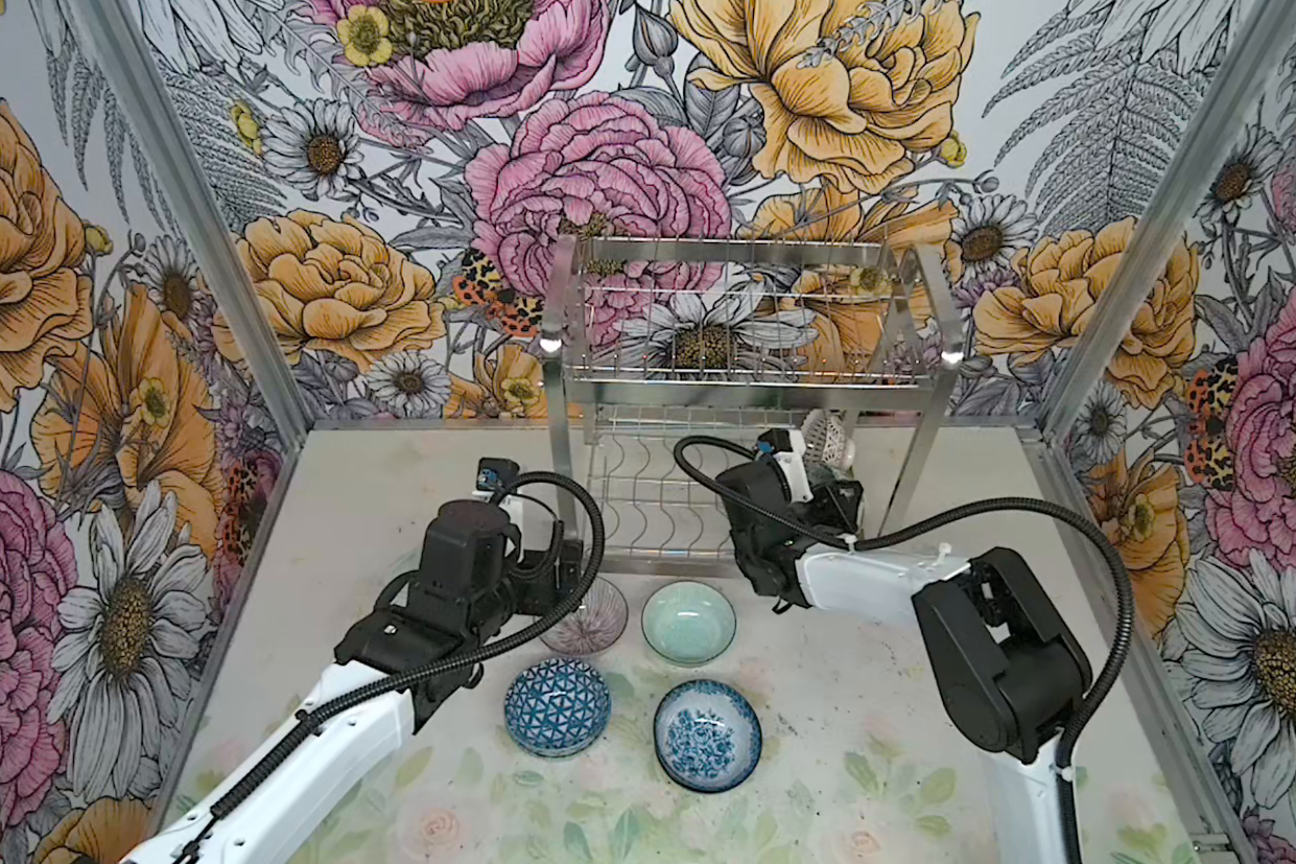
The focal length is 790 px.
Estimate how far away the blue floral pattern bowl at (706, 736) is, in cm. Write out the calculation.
Opposite edges: (667, 775), (744, 698)
Real span ≈ 11.7 cm
Span in pixels = √((744 − 667)² + (775 − 698)²) = 109 px
Depth = focal length × real span ÷ span in pixels = 790 × 11.7 ÷ 109 = 84.8 cm
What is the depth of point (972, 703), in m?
0.579
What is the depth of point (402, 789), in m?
0.867
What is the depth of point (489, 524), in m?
0.614
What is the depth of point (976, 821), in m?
0.856
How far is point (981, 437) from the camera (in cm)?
124.4
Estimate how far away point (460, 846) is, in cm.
83.3
